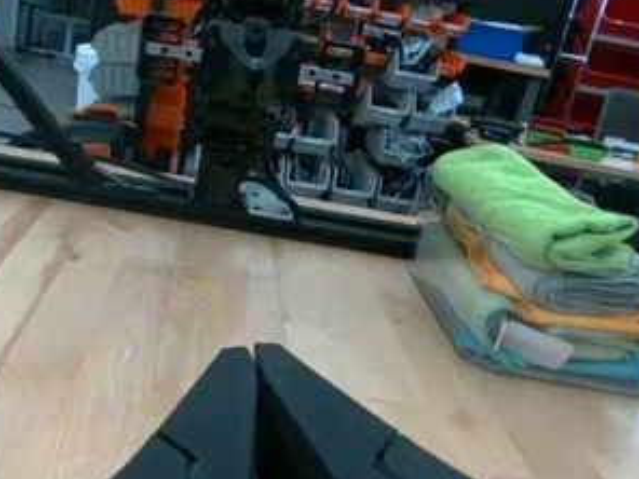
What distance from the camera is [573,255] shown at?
0.537m

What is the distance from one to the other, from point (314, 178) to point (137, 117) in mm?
675

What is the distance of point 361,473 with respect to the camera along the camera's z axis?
6.7cm

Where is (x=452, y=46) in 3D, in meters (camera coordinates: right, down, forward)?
(0.414, -0.627, 2.401)

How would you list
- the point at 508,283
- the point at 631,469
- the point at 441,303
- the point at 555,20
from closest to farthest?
the point at 631,469 < the point at 508,283 < the point at 441,303 < the point at 555,20

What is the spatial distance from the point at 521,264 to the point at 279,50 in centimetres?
24.4

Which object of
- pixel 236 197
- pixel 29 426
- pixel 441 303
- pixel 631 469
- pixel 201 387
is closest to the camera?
pixel 201 387

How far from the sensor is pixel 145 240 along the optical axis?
0.657 m

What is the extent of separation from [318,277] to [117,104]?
2.185 meters

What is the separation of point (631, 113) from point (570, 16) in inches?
62.66

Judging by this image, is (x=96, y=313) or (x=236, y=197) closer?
(x=96, y=313)

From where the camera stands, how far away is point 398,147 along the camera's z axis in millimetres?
2469

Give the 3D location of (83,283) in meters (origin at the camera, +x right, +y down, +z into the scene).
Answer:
(-0.189, 0.035, 0.535)

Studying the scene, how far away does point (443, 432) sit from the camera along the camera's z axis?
45.9 centimetres

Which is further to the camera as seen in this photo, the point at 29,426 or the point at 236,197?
the point at 236,197

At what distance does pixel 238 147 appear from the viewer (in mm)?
733

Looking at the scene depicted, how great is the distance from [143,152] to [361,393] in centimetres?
213.7

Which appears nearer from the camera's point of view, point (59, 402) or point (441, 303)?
point (59, 402)

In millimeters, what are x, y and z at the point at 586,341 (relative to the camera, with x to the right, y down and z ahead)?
(194, 77, 566)

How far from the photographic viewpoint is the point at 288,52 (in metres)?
0.555

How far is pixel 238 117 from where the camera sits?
0.715m

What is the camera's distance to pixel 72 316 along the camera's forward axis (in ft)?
1.576

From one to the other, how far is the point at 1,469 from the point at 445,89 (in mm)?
2247
